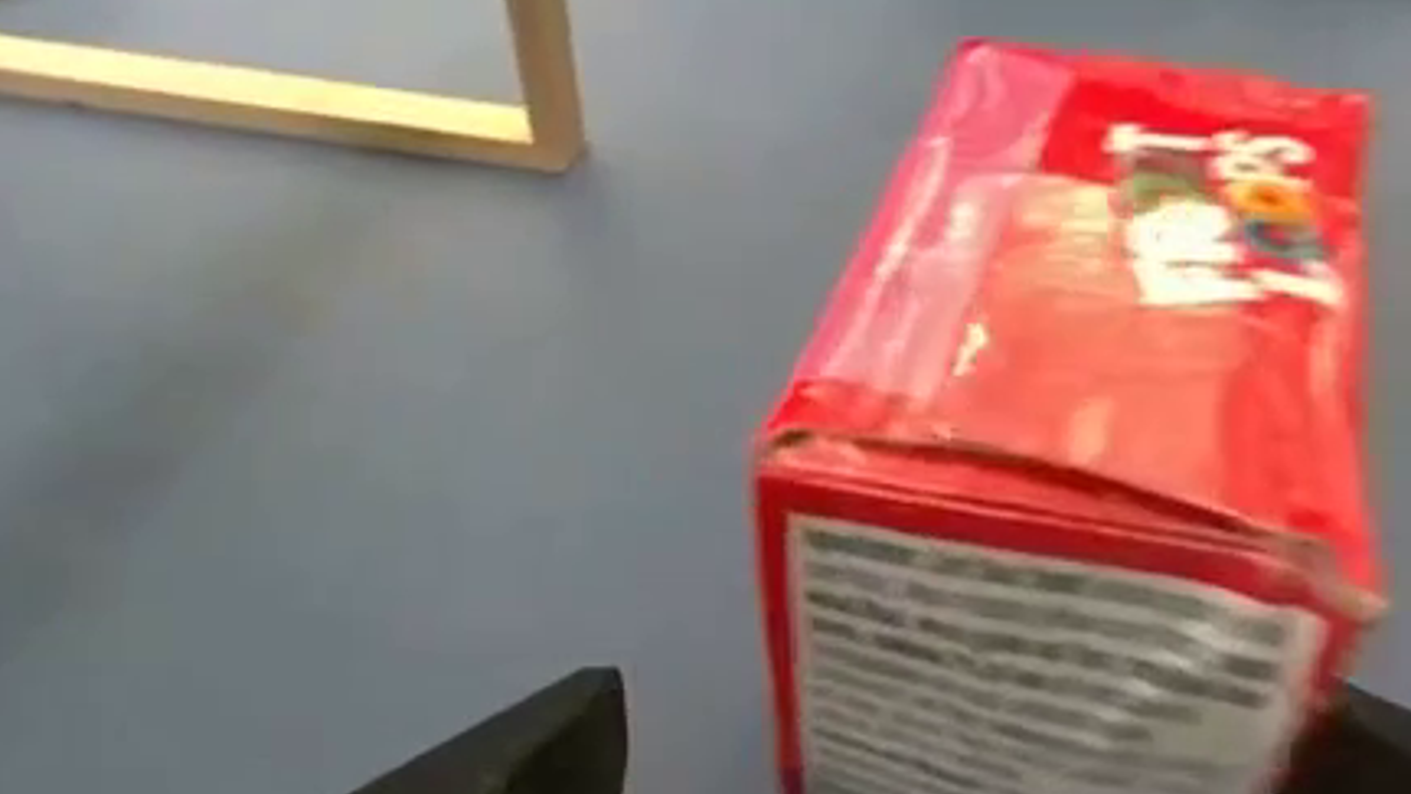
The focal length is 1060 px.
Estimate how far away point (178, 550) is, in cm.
21.3
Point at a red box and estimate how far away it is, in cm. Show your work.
Location: (1076, 573)
Edge pixels: (761, 577), (1375, 560)
Apparent size = sqrt((1375 - 761)^2 + (577 - 560)^2) = 614 px
Real size: about 3.9 cm
Distance = focal length * real size / apparent size = 1060 * 3.9 / 614 = 6.7 cm
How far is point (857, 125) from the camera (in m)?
0.35
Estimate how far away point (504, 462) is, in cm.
23.5
